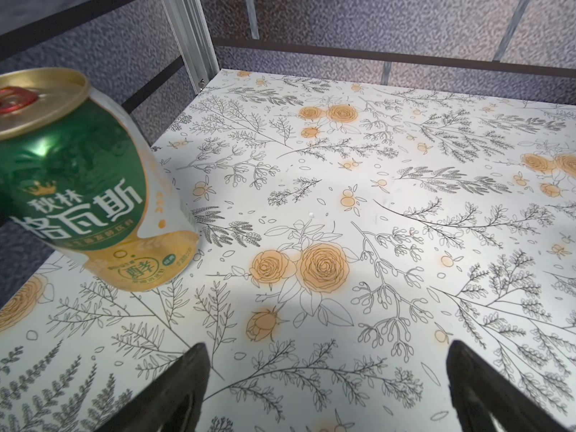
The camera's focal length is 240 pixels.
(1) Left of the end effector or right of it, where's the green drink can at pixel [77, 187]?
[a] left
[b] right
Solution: [a] left
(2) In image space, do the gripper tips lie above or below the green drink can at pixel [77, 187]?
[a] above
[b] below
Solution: [b] below
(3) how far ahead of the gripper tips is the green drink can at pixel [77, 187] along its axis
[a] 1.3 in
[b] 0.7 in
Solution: [a] 1.3 in
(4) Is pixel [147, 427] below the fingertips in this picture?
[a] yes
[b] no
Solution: [a] yes
